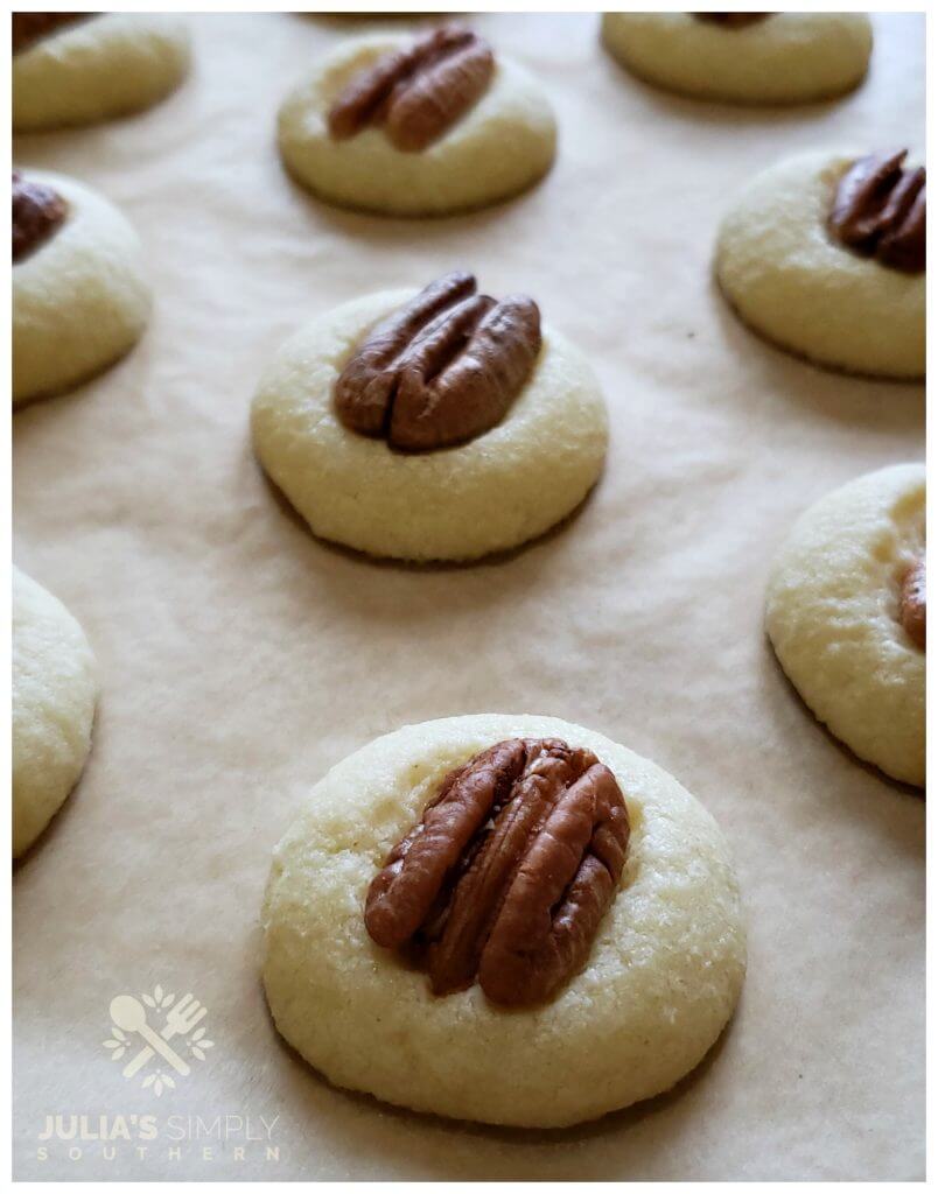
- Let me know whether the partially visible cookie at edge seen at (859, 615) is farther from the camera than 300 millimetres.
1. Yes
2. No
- 2
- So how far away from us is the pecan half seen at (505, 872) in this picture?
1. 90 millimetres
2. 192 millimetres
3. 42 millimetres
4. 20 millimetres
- 2
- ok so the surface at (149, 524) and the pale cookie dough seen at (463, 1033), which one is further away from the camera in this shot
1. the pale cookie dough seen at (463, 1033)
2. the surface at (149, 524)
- 2
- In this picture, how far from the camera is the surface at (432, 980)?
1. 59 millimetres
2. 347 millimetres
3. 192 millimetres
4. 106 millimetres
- 3
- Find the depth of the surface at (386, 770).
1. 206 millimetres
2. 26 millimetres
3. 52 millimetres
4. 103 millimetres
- 1
